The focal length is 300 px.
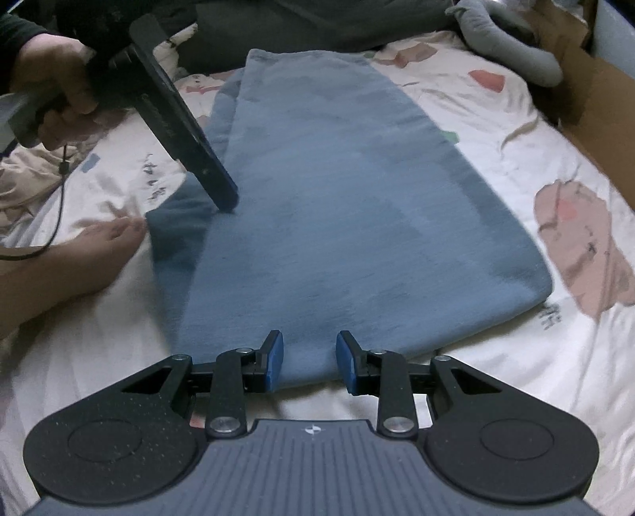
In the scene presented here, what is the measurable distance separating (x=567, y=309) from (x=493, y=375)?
104mm

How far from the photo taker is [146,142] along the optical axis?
35.1cm

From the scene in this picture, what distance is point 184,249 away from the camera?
0.205 metres

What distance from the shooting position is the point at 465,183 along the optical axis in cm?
25.2

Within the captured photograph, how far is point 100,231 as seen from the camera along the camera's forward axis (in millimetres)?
248

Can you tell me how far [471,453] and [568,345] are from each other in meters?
0.204

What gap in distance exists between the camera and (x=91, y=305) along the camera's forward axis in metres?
0.218

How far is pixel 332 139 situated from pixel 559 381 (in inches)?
12.07

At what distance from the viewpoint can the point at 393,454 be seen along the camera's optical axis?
0.161ft

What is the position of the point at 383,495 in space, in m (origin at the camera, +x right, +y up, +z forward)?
(0.011, -0.038, 0.039)

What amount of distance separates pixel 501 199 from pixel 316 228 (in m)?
0.169

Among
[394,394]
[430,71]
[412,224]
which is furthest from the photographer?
[430,71]

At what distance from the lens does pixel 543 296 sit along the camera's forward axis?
17.5 centimetres

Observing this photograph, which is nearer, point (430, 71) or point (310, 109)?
point (310, 109)

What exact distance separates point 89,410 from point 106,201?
34.7 centimetres

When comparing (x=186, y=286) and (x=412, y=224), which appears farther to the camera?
(x=412, y=224)

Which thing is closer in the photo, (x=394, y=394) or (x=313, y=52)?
(x=394, y=394)

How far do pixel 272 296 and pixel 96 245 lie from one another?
19.6cm

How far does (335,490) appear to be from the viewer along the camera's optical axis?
0.041 m

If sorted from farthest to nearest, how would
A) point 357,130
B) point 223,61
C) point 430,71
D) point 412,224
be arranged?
point 223,61 > point 430,71 > point 357,130 > point 412,224

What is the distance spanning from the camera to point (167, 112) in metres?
0.140

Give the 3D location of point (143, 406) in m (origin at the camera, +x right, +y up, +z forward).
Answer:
(-0.042, -0.032, 0.056)

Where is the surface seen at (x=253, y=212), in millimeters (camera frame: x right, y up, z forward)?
(-52, 46, 225)
